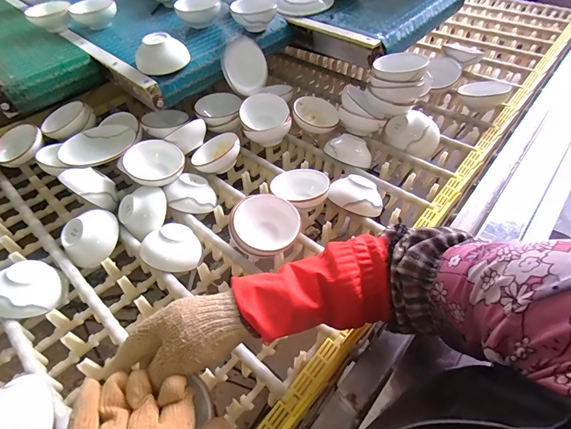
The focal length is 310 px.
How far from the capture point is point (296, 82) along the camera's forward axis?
89.9 cm

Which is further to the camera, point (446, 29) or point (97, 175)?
point (446, 29)

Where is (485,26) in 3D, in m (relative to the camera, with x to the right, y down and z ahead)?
(0.657, -0.619, 1.023)

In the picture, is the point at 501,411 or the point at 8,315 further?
the point at 8,315

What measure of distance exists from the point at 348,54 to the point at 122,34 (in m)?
0.563

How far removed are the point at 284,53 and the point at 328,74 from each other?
17.5 cm

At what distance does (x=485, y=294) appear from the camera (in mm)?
236

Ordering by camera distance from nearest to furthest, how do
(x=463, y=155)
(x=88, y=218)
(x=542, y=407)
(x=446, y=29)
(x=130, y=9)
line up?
(x=542, y=407) < (x=88, y=218) < (x=463, y=155) < (x=130, y=9) < (x=446, y=29)

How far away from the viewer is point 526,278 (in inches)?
8.25

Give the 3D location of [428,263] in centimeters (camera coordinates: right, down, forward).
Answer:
(13.9, 4.7, 30.3)

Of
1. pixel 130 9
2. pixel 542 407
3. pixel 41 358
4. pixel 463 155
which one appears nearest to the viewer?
pixel 542 407

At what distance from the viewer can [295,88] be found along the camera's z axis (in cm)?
91.1

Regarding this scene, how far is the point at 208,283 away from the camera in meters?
0.556

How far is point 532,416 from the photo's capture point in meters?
0.169

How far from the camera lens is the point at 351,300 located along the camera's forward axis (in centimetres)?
33.7

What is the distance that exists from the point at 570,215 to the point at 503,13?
3.390ft

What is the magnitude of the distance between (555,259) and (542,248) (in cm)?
1.9

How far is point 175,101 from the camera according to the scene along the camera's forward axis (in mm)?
681

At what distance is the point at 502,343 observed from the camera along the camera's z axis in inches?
8.19

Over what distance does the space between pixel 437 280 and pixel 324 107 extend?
552mm

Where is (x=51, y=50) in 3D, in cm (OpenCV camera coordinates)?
(-56.5, -39.7, 75.2)

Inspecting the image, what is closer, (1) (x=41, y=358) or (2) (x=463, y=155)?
(1) (x=41, y=358)

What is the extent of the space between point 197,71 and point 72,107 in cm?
31.1
